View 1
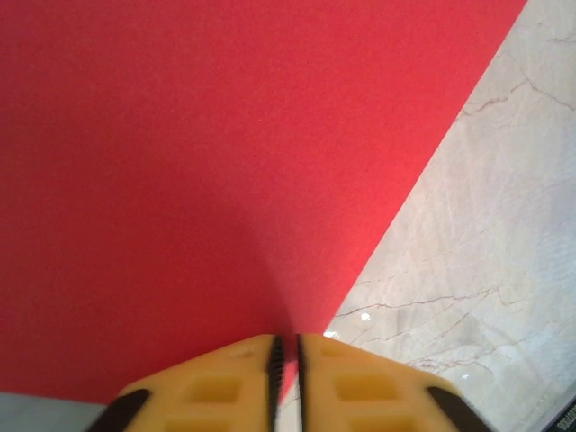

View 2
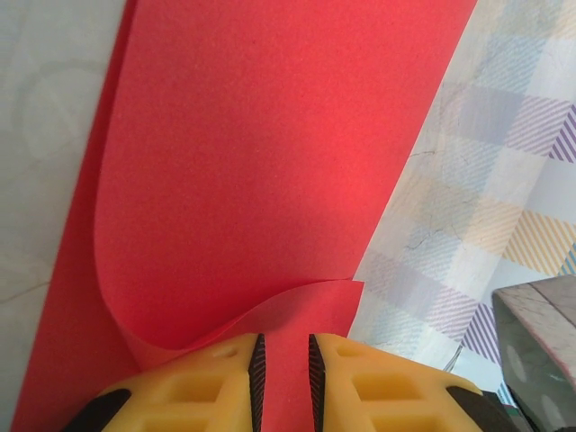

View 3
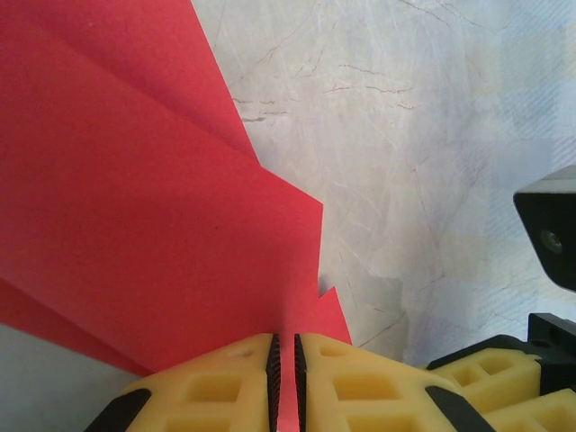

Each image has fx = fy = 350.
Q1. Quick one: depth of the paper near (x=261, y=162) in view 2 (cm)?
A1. 7.5

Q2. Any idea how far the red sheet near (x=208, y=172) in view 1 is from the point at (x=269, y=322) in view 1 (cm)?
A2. 4.1

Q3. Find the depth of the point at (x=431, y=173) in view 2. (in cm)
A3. 15.3

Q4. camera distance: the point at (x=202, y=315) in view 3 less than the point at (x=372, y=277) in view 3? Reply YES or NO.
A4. YES

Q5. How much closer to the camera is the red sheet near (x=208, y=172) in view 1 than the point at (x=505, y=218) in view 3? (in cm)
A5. 15.0

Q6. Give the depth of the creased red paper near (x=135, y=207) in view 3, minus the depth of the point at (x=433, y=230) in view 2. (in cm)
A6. -12.5

